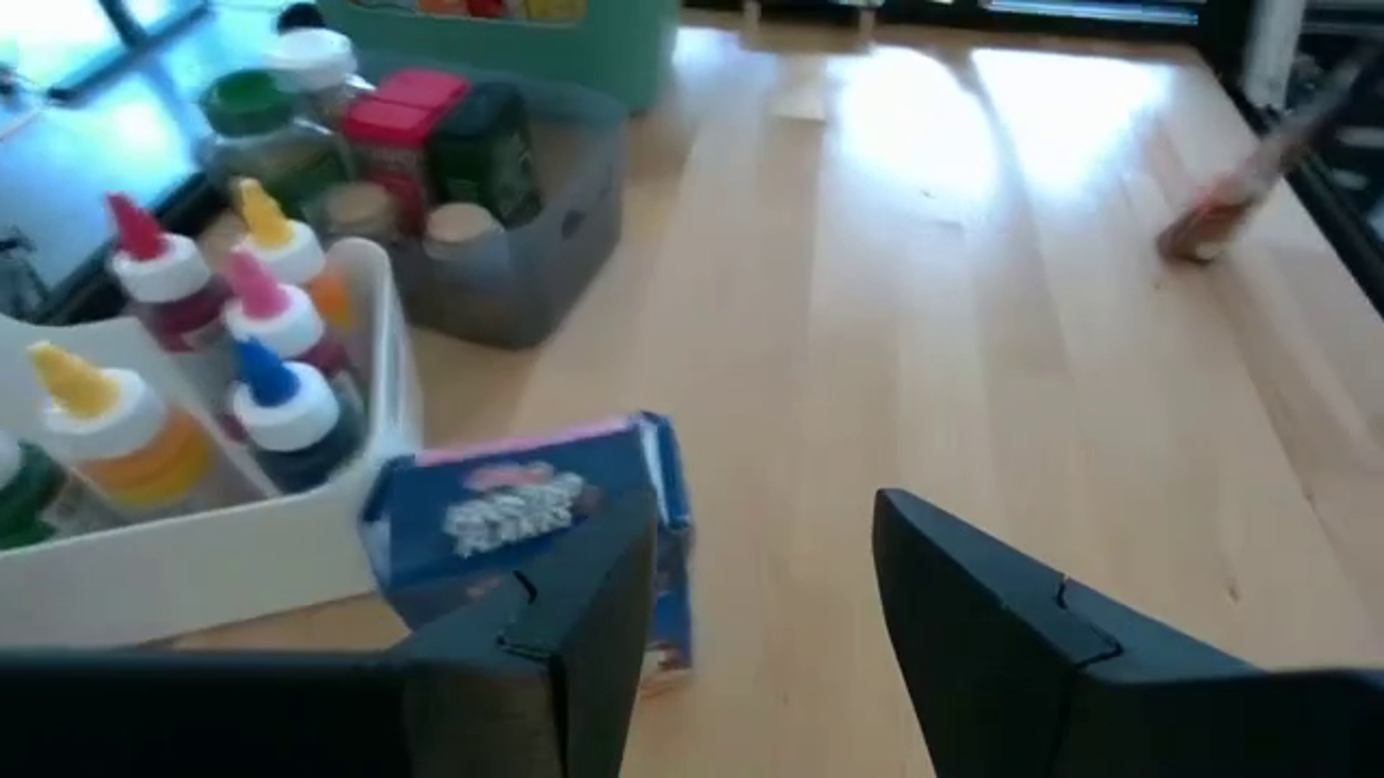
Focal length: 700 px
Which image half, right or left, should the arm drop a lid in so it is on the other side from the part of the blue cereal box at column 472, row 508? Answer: right
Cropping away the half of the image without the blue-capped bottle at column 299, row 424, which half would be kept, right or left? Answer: left
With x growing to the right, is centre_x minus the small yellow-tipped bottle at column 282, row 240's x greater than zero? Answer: yes
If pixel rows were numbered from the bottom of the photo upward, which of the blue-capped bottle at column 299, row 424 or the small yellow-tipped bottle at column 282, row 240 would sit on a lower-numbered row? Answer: the blue-capped bottle
